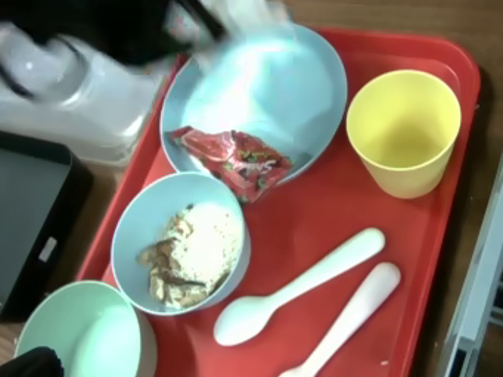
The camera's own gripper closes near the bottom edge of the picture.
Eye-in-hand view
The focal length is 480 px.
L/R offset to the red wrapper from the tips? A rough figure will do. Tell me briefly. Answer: Looks like 4 centimeters left.
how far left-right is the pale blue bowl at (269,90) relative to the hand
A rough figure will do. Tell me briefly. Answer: 2 centimeters left or so.
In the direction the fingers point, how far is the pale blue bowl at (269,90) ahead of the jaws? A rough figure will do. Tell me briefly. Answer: Around 40 centimeters to go.
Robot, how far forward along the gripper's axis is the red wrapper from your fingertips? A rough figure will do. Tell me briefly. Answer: Estimated 31 centimeters.
